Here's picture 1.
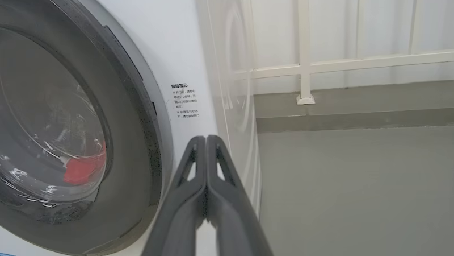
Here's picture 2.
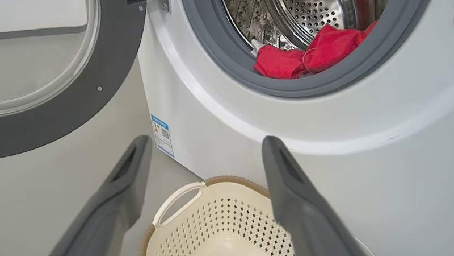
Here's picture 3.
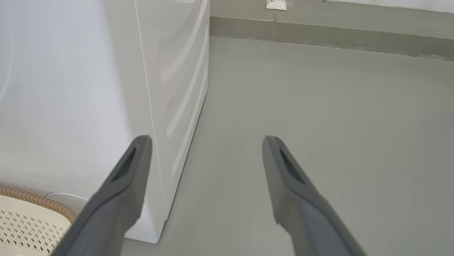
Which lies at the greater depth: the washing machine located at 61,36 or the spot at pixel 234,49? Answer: The spot at pixel 234,49
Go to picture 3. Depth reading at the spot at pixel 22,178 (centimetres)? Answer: 33.8 centimetres
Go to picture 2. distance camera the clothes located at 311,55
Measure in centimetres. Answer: 39.7 centimetres
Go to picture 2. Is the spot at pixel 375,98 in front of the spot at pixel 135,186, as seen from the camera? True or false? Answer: False
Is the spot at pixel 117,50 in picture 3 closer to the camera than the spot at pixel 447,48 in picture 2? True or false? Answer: True
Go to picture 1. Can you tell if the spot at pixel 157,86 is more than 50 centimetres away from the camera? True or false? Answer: False
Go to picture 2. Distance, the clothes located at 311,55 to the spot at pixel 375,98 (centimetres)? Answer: 10.7 centimetres
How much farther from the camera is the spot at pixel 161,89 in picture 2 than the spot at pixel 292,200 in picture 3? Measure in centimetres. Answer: 50.3 centimetres
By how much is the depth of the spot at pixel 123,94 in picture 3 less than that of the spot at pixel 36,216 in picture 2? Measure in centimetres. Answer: 38.3 centimetres
